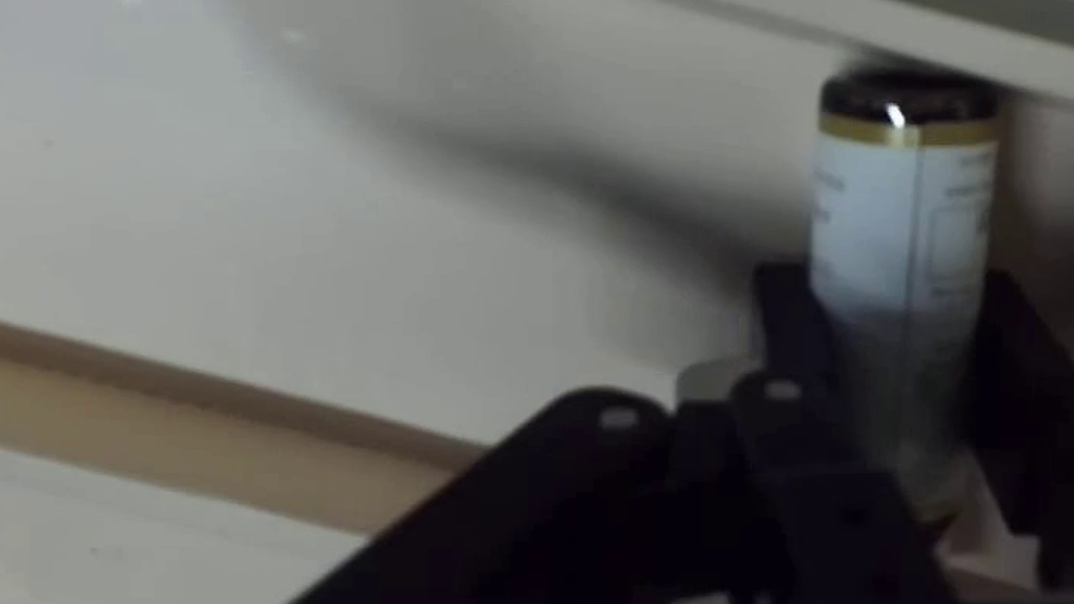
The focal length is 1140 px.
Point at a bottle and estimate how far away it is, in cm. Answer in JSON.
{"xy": [903, 228], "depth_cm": 14.7}
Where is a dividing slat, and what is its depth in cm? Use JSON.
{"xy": [70, 414], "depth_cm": 16.6}
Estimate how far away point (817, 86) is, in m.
0.17
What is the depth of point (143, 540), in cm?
18.6
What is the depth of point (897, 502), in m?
0.10
